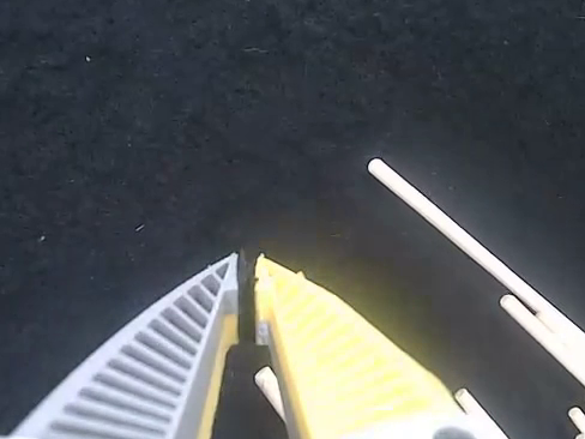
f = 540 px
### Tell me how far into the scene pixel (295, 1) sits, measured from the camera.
19.9 cm

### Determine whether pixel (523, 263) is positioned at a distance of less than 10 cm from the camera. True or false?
false

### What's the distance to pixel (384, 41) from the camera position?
20.7 cm

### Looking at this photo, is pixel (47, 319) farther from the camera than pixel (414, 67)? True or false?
false

